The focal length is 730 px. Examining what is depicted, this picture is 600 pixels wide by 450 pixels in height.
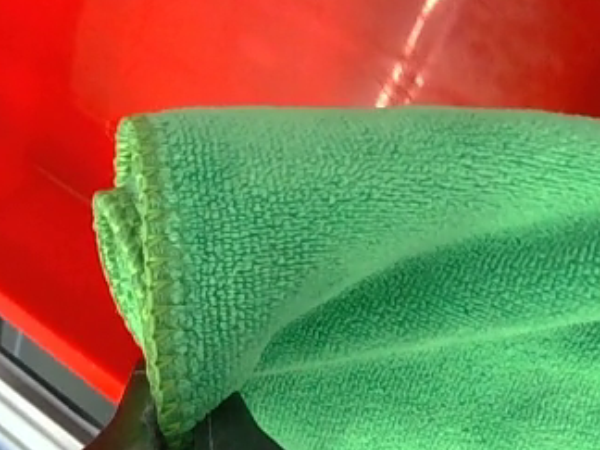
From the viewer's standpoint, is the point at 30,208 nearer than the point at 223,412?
No

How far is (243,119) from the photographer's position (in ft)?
0.417

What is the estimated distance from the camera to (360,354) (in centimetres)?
14.4

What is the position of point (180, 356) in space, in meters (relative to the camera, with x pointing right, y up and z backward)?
(-0.018, -0.020, -0.110)

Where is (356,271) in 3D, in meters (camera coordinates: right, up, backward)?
(0.010, -0.008, -0.131)

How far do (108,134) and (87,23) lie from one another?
49mm

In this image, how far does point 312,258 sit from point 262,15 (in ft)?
0.596

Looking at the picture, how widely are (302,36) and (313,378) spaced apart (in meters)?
0.166

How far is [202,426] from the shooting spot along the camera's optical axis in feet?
0.348

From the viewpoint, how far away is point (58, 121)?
344mm

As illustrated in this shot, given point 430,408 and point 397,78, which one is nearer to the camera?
point 430,408

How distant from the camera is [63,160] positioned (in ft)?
1.148

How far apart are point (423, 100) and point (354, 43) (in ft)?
0.105

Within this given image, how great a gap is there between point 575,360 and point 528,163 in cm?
4.6

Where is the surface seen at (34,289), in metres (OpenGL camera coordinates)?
(-0.113, -0.027, -0.298)

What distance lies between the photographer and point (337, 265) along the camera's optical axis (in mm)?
127

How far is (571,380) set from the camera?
157 millimetres

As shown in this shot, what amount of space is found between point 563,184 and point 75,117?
0.257m

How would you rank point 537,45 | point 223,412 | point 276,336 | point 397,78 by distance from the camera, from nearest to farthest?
point 223,412 < point 276,336 < point 537,45 < point 397,78

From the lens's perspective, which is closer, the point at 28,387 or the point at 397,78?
the point at 397,78

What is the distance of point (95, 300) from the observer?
305 millimetres

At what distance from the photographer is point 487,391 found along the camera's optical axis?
15.6 cm

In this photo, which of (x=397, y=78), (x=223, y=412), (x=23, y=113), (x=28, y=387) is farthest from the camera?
(x=28, y=387)
